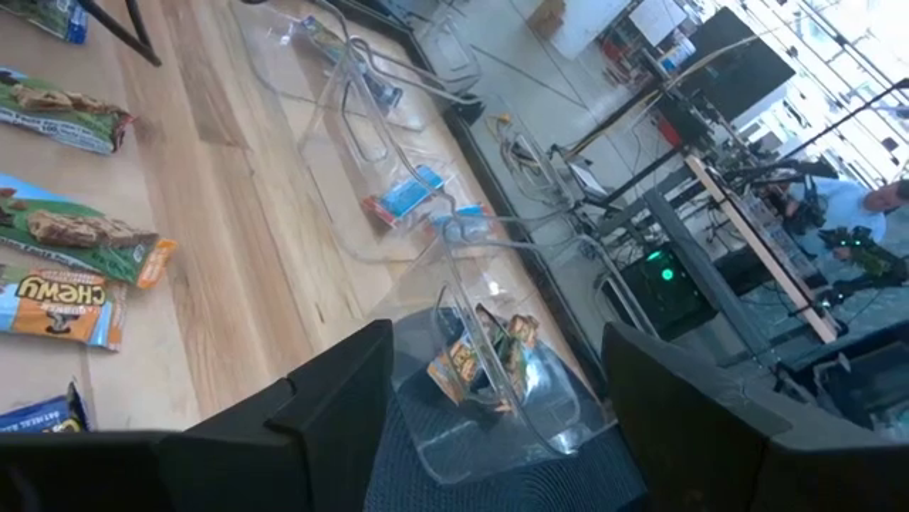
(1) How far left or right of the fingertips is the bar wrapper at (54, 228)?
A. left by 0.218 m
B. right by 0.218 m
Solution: A
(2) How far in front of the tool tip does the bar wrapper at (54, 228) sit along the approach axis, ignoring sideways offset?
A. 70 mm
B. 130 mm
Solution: B
